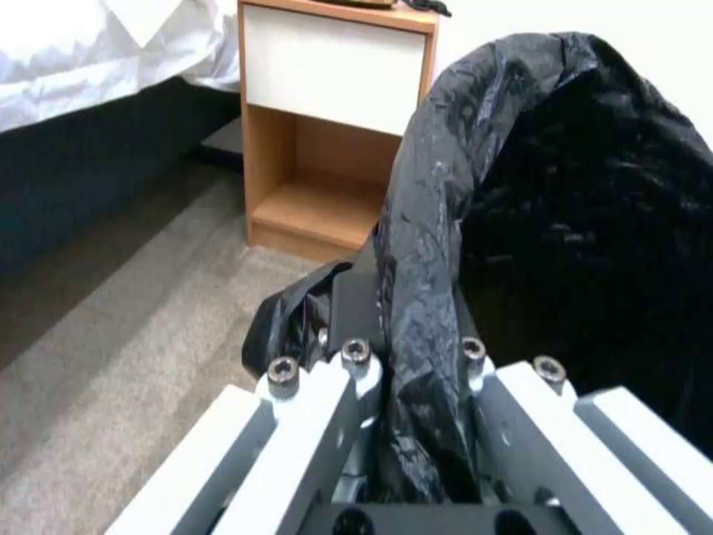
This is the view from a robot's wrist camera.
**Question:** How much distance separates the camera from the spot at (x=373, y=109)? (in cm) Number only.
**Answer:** 74.6

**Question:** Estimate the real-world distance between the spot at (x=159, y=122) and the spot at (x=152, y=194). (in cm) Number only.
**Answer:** 38.4

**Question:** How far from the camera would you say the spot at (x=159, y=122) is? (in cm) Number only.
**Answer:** 72.5

